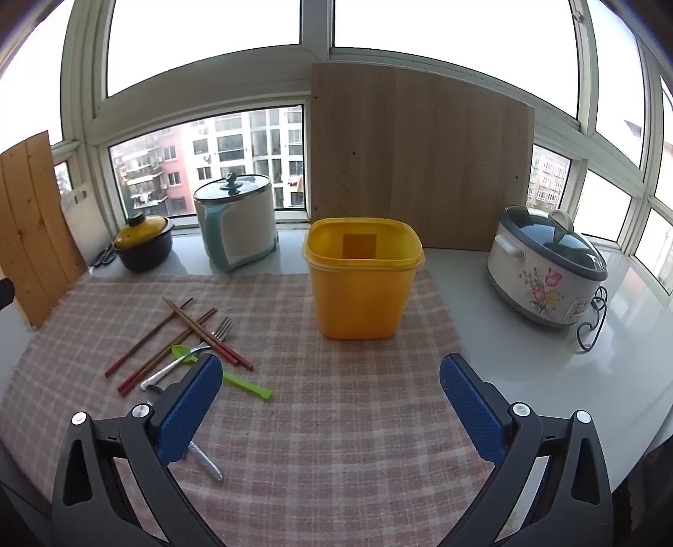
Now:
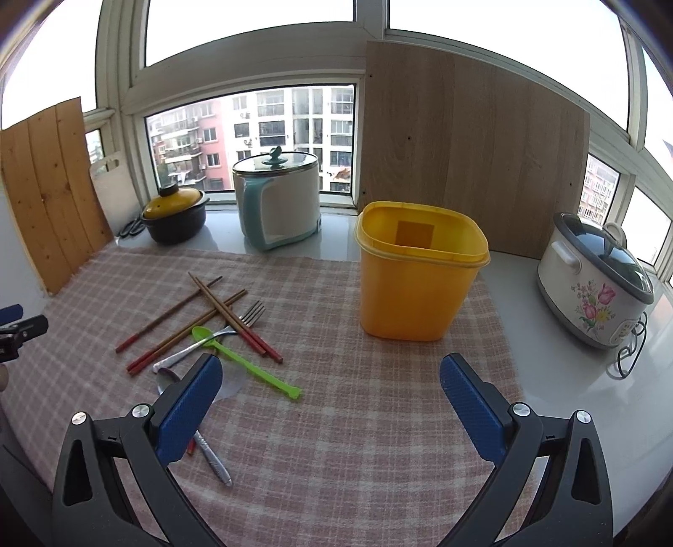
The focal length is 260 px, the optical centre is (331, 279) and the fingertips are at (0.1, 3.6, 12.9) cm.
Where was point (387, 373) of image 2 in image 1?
[346, 369]
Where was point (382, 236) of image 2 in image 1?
[328, 250]
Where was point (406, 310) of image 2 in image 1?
[354, 313]
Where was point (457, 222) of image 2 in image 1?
[396, 230]
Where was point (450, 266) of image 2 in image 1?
[386, 271]
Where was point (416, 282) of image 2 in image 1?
[359, 289]
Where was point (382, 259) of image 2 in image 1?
[327, 272]
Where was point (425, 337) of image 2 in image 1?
[378, 335]
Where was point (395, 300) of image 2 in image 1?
[343, 305]
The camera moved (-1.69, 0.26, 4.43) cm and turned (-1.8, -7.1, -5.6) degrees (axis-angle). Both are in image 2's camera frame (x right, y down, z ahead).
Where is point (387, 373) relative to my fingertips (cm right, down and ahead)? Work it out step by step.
Match in image 1: (346, 369)
Lens distortion: too large to triangulate
Depth by eye ≈ 28.3 cm
Right of the camera ≈ 6.5 cm
Down from the camera ≈ 10.8 cm
Offset = (right, down, depth) - fingertips = (6.5, 10.8, 28.3) - (0.1, 3.6, 12.9) = (6.4, 7.2, 15.4) cm
Between the fingers? no
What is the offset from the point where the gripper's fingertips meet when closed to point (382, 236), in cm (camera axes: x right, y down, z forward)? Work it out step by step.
Match in image 1: (328, 250)
Lens distortion: too large to triangulate
Depth by eye ≈ 33.0 cm
Right of the camera ≈ 6.5 cm
Down from the camera ≈ -5.7 cm
Offset = (right, down, depth) - fingertips = (6.5, -5.7, 33.0) - (0.1, 3.6, 12.9) = (6.4, -9.3, 20.1) cm
Between the fingers? no
